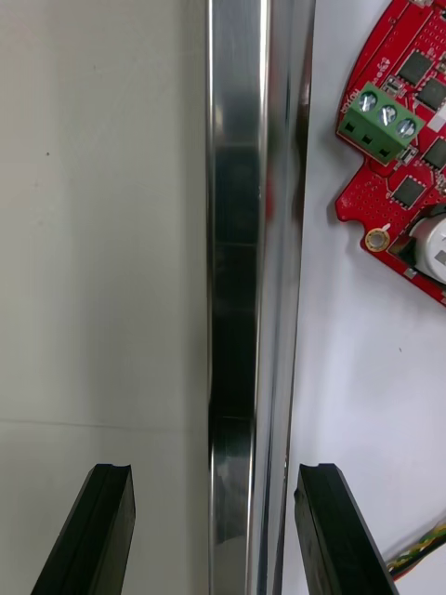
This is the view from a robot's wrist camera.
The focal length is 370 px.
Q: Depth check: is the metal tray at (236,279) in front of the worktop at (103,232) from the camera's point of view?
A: yes
